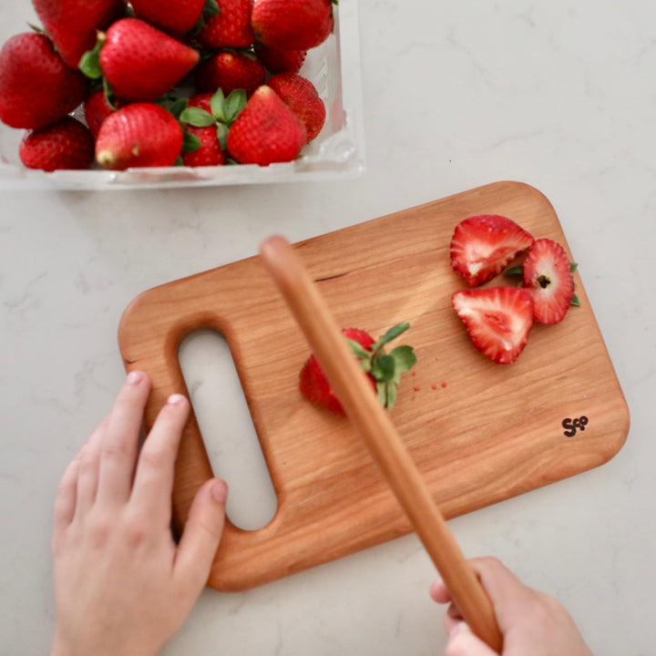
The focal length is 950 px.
1. Before the grasp: does the maple cutting board at 432,408 fit within a 70 mm grip aperture?
[A] Yes [B] No
B
2. Camera distance of the strawberry at 370,363?
[A] 277 mm [B] 465 mm
B
3. Judging by the image, how wide do you think the strawberry at 370,363 is?
[A] 45 mm [B] 80 mm
A
4. What's the end-to-end length of the maple cutting board at 432,408?
[A] 245 mm [B] 363 mm
A
